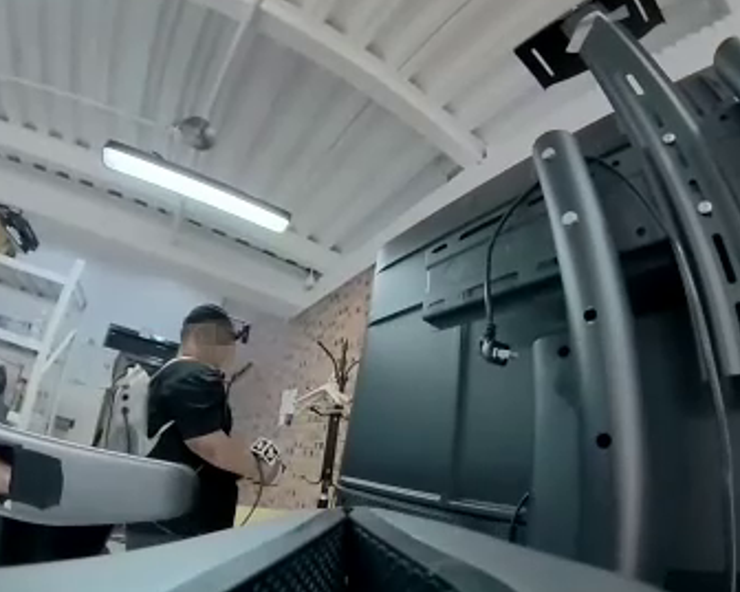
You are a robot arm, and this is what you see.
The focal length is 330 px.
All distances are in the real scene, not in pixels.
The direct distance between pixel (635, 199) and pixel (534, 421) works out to 9.6in.
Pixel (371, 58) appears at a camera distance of 55.8in.
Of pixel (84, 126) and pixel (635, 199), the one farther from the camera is pixel (84, 126).
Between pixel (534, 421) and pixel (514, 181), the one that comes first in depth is pixel (534, 421).
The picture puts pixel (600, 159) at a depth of 12.1in.
